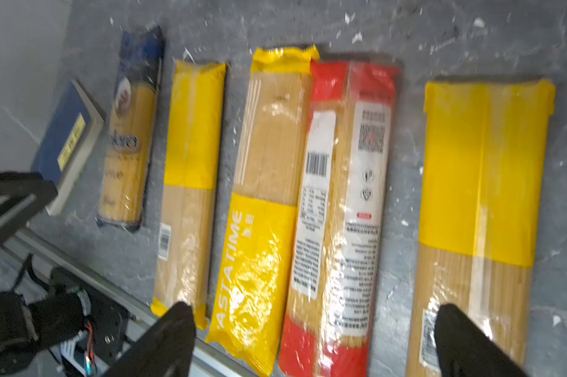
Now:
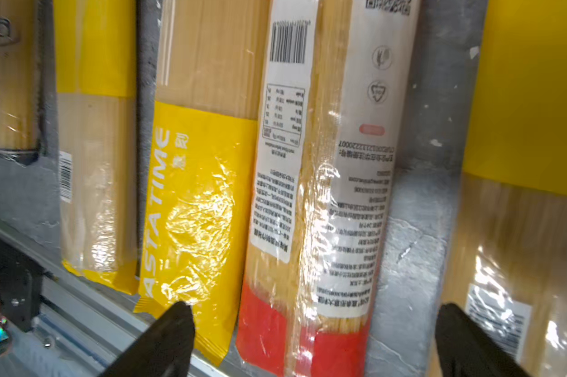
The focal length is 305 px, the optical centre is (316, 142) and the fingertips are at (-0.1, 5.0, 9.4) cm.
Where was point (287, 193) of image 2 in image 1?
[315, 253]
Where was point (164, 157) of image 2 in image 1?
[238, 229]
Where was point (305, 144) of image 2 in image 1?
[326, 223]
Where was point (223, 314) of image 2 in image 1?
[270, 340]
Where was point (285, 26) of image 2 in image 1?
[315, 155]
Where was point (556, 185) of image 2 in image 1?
[461, 248]
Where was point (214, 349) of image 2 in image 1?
[263, 368]
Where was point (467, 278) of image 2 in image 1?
[423, 306]
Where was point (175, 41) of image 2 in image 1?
[249, 158]
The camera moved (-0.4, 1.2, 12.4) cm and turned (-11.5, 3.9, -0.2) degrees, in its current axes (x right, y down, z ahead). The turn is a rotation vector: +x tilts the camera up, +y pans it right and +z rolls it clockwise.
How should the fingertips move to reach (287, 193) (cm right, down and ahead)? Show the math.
Match in image 1: (315, 253)
Lens distortion: small
Corrected for the turn = (315, 253) rotated by (11.5, -3.9, 0.2) degrees = (294, 188)
Shift in x = 294 - 287 = 7 px, too small to triangulate
Estimated depth ≈ 17.0 cm
Right of the camera = (x - centre x) · depth / focal length = (287 - 316) · 17.0 / 305 = -1.6 cm
Down from the camera = (y - centre y) · depth / focal length = (193 - 142) · 17.0 / 305 = 2.8 cm
Offset = (right, down, depth) - fingertips = (-1.6, 2.8, 17.0) - (-0.1, 5.0, 9.4) = (-1.5, -2.2, 7.6) cm
Would closing now pinch that exact spot? no
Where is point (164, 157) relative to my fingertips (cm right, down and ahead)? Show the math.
Match in image 1: (238, 229)
Lens distortion: small
Corrected for the turn = (238, 229) rotated by (11.5, -3.9, 0.2) degrees = (218, 166)
Shift in x = 218 - 164 = 54 px
Pixels from centre = 218 - 316 = -98 px
Depth = (focal length · move right - pixels from centre · move ahead) / shift = (305 · (-0.4) - (-98) · 12.4) / 54 = (-122 - (-1215.2)) / 54 = 1093.2 / 54 = 20.2 cm
Right of the camera = (x - centre x) · depth / focal length = (164 - 316) · 20.2 / 305 = -10.1 cm
Down from the camera = (y - centre y) · depth / focal length = (157 - 142) · 20.2 / 305 = 1.0 cm
Offset = (right, down, depth) - fingertips = (-10.1, 1.0, 20.2) - (-0.1, 5.0, 9.4) = (-10.0, -4.0, 10.8) cm
Would closing now pinch that exact spot? no
